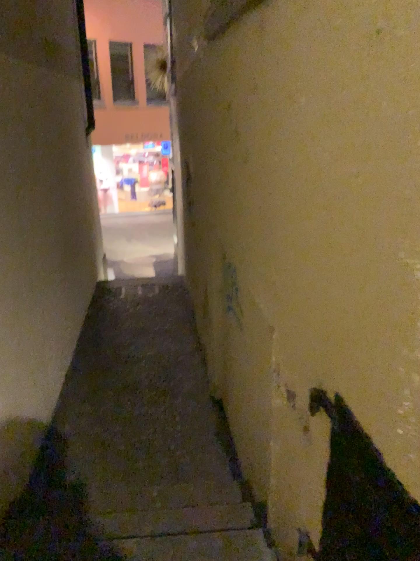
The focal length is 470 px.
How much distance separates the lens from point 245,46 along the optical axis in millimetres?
1779

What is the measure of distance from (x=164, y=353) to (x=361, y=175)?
12.9 ft

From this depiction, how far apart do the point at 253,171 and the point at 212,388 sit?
2452mm

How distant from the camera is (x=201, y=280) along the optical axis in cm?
488

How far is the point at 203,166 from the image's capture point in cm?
372

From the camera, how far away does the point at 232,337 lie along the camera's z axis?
2.97 m

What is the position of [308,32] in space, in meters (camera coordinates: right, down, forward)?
(0.24, -0.59, 1.15)

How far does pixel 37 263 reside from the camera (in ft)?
11.8

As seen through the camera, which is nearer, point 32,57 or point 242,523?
point 242,523

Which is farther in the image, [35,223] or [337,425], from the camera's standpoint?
[35,223]

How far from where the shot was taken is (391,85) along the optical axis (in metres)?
0.82

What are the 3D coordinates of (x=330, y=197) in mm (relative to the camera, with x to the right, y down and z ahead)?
(289, -184, 1117)

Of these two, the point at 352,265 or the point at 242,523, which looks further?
the point at 242,523

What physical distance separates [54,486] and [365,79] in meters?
2.73

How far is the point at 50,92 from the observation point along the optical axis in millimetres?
4461

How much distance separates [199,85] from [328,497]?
2.77 meters

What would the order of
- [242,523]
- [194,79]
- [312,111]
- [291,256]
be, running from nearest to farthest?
[312,111]
[291,256]
[242,523]
[194,79]

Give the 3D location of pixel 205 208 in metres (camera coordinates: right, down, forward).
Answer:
(-0.03, -0.54, 3.79)

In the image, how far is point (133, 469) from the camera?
3.01 m

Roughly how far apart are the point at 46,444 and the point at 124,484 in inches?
32.7

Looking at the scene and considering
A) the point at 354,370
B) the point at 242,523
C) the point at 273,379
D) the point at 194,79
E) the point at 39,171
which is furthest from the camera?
the point at 39,171

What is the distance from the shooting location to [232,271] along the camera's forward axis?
2713 millimetres

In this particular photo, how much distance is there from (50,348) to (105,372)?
25.7 inches
